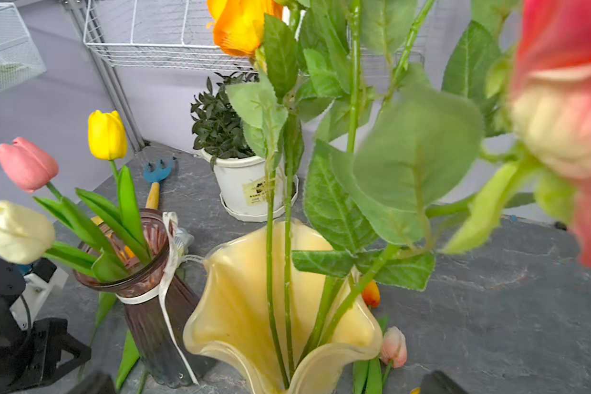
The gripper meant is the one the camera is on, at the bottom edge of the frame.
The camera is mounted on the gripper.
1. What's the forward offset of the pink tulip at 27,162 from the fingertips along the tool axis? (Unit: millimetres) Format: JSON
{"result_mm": 196}
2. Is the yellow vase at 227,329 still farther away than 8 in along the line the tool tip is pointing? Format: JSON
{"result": false}
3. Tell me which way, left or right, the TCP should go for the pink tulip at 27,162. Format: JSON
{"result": "left"}
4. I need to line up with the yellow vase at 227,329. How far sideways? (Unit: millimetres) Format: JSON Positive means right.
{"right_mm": -31}
